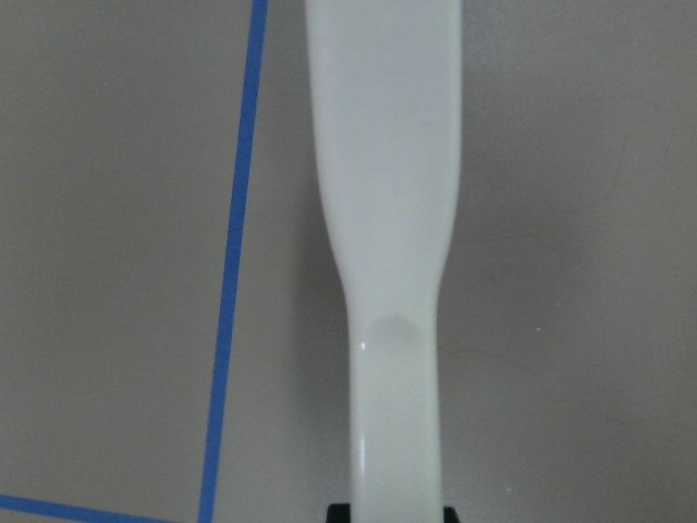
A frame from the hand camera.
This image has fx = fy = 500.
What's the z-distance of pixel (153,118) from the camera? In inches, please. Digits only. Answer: 12.8
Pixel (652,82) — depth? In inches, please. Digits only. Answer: 11.9
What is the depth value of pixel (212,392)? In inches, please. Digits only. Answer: 13.0
